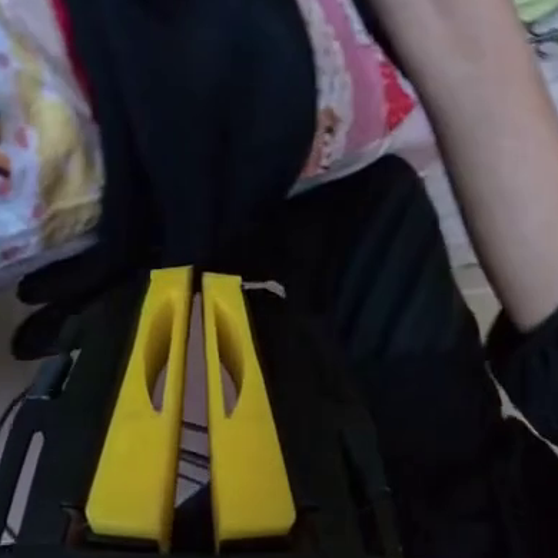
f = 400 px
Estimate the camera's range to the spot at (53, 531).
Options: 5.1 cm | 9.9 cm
5.1 cm
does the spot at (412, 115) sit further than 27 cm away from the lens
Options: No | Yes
Yes
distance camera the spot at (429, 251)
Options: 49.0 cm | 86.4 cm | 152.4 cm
49.0 cm
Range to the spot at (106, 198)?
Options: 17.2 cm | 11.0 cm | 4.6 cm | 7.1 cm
17.2 cm
